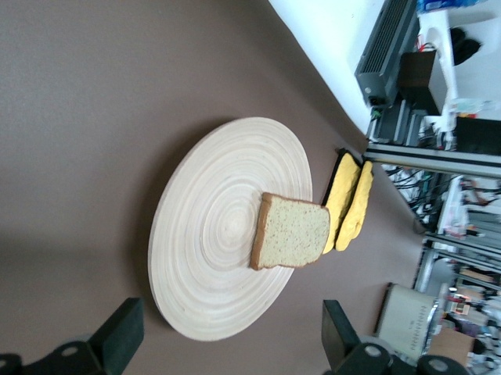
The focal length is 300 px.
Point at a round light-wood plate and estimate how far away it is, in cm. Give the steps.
Location: (209, 296)
Edge pixels: (198, 339), (257, 117)
Size in the image = √((257 - 198)² + (339 - 117)²) = 230 px
Physical size ≈ 28.8 cm
Depth = focal length × physical size / size in the image = 300 × 28.8 / 230 = 37.6 cm
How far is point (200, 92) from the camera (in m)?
0.350
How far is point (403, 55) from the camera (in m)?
0.674
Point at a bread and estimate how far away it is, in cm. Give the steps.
Location: (293, 226)
Edge pixels: (285, 266), (298, 200)
Size in the image = √((298 - 285)² + (266 - 200)²) = 67 px
Physical size ≈ 10.7 cm
Depth = focal length × physical size / size in the image = 300 × 10.7 / 67 = 47.9 cm
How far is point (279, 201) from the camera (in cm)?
45.3
